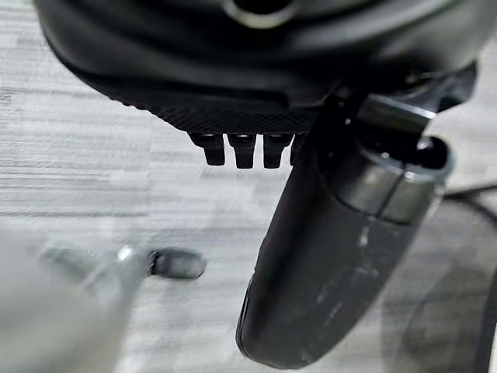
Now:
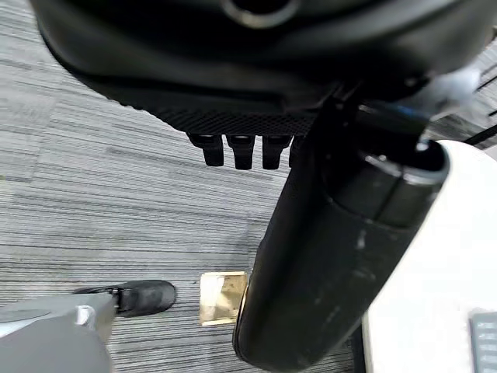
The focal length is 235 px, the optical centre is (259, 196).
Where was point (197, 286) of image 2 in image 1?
hidden
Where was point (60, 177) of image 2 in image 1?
[169, 207]
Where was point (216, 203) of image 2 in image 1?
hidden
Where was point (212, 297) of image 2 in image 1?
hidden
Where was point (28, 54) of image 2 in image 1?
hidden
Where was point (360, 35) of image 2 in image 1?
on the gripper
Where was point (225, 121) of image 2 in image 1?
on the gripper
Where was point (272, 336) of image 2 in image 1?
on the gripper
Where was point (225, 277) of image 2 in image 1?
hidden
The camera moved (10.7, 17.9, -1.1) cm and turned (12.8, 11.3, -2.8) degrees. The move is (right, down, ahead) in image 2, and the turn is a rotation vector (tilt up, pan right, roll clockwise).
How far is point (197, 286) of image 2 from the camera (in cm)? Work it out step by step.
Same point in image 1: hidden, so can't triangulate
Depth by eye ≈ 55.9 cm
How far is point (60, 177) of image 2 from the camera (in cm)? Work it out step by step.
Same point in image 1: (169, 207)
Lens distortion: small
Corrected for the turn = (169, 207) rotated by (-12.8, -11.3, 2.8) degrees = (104, 259)
Parallax in y = 259 - 177 = 82 px
Pixels from centre = 259 - 196 = 63 px
Depth = (focal length × move down - pixels from centre × move ahead) / parallax = (235 × 17.9 - 63 × (-1.1)) / 82 = (4206.5 - (-69.3)) / 82 = 4275.8 / 82 = 52.1 cm
